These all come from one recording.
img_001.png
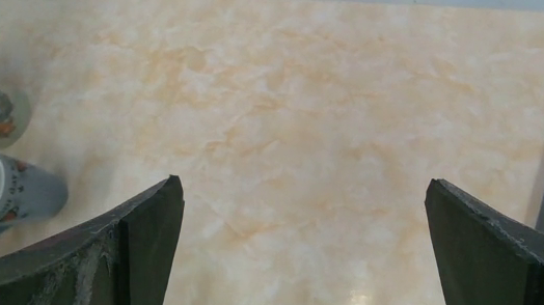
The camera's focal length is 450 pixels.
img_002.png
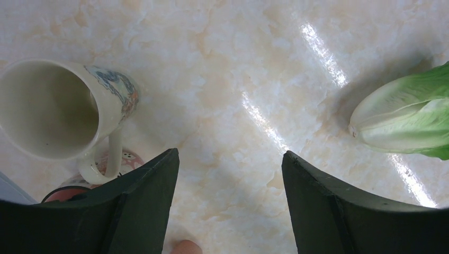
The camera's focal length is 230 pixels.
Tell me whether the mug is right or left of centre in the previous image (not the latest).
left
